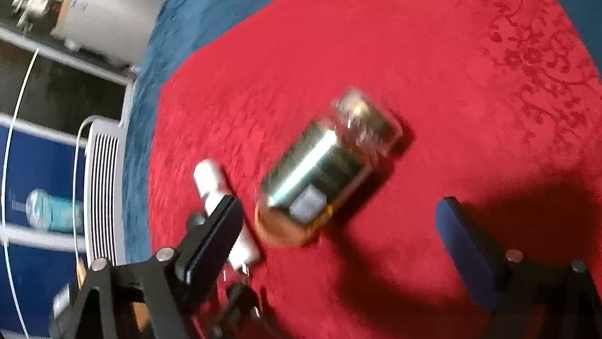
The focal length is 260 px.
Taking max over x of the image's centre point and the red cloth at pixel (440, 22), which would be picked, the centre or the object? Answer: the object
Assuming x increases rightward, does the red cloth at pixel (440, 22) have a smaller x-coordinate than the image's centre pixel? Answer: no
